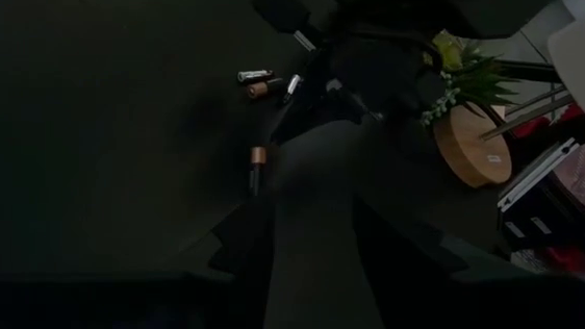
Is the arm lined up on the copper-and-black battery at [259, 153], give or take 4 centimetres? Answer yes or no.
No
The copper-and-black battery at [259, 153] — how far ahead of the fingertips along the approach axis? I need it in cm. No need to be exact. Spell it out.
Twenty centimetres
